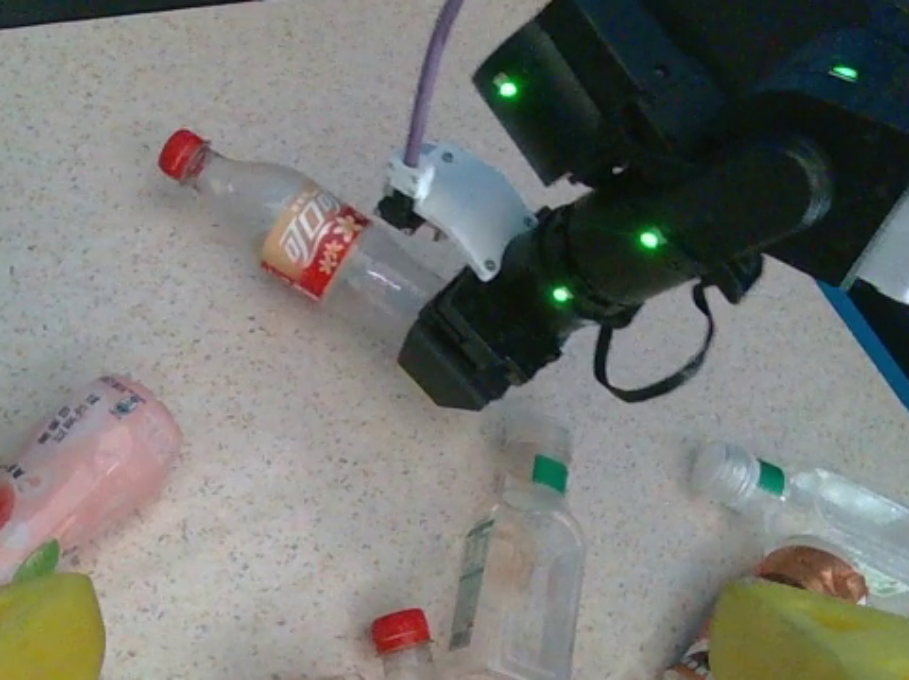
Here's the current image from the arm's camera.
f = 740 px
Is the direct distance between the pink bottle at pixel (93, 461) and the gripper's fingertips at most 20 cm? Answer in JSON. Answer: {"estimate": false}
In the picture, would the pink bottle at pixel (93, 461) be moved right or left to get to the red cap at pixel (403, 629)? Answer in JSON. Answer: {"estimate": "right"}
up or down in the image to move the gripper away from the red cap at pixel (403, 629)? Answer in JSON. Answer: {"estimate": "up"}
